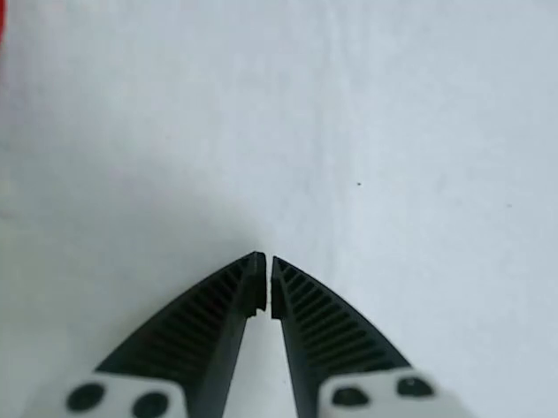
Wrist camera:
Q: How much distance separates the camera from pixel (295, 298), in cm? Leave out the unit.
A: 10.6
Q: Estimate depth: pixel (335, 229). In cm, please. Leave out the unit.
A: 12.7
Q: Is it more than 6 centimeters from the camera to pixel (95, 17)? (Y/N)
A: Y.
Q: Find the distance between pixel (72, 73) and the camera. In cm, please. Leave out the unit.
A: 11.5
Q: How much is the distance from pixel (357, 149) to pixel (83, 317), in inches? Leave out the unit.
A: 3.8
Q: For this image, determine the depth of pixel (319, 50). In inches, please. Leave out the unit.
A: 4.8
